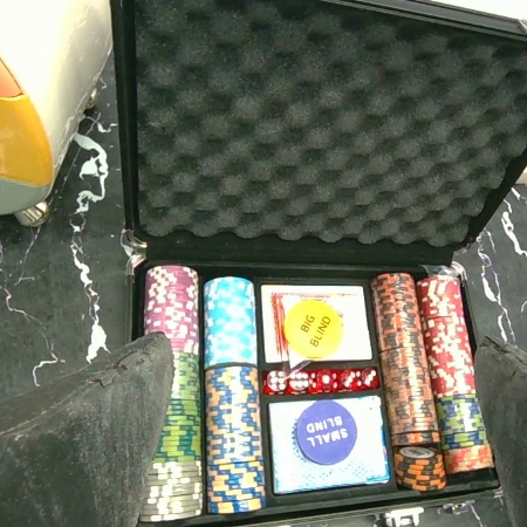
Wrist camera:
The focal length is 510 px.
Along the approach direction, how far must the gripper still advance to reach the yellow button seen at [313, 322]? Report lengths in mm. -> 158
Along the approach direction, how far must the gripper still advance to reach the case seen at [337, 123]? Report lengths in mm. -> 222
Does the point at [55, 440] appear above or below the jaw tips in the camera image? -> below
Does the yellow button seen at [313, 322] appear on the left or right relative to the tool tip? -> left
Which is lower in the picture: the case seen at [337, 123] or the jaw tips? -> the jaw tips
